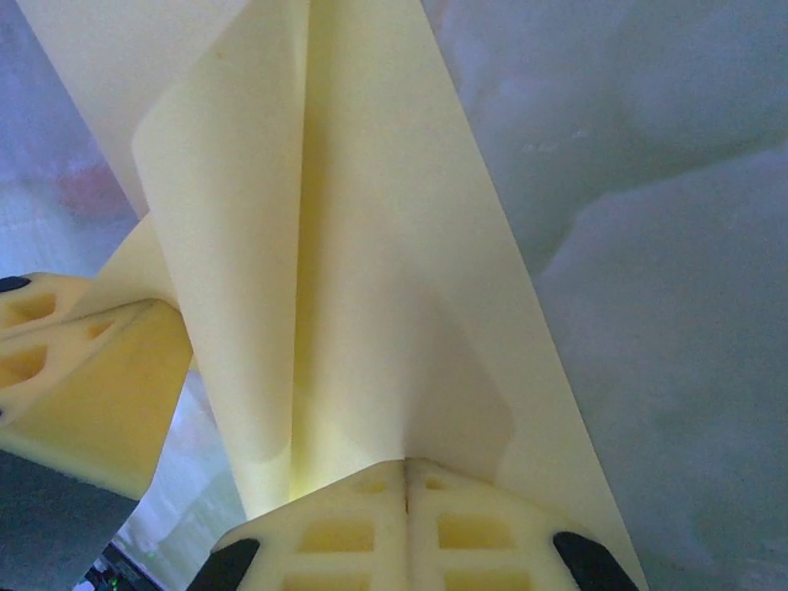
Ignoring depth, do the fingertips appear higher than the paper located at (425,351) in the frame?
no

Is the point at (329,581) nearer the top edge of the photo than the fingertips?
no

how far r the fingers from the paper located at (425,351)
approx 1.2 inches

